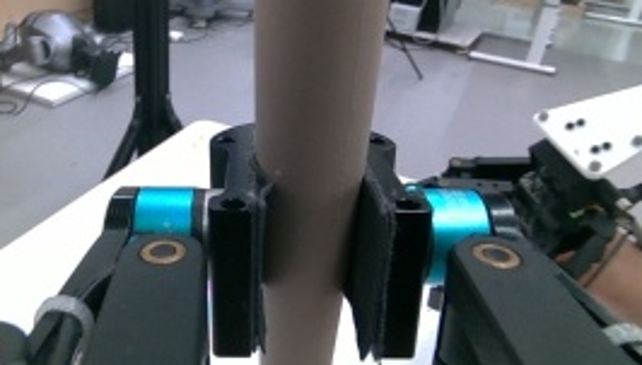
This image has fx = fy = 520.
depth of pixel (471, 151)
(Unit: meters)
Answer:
I'd say 2.444 meters.
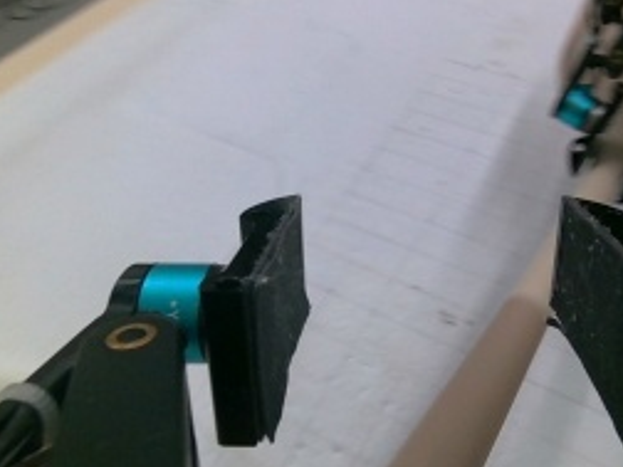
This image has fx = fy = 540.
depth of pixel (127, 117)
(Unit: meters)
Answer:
I'd say 0.361 meters.
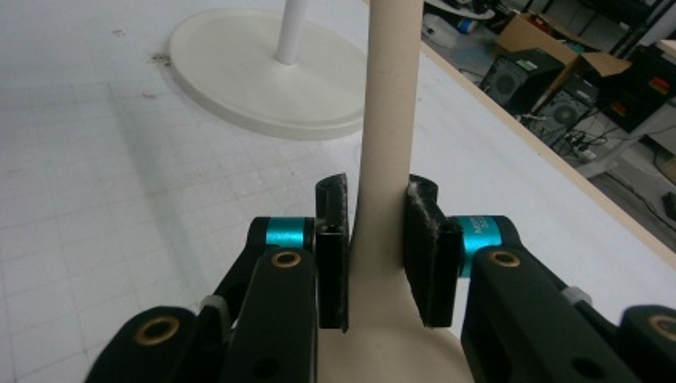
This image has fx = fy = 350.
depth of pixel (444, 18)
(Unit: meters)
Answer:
I'd say 2.667 meters.
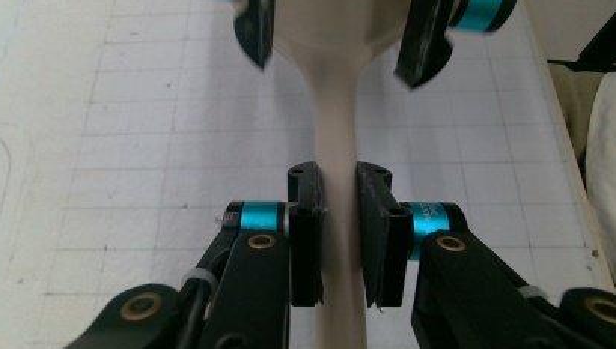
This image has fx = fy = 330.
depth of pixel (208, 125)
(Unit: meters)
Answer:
I'd say 0.168 meters.
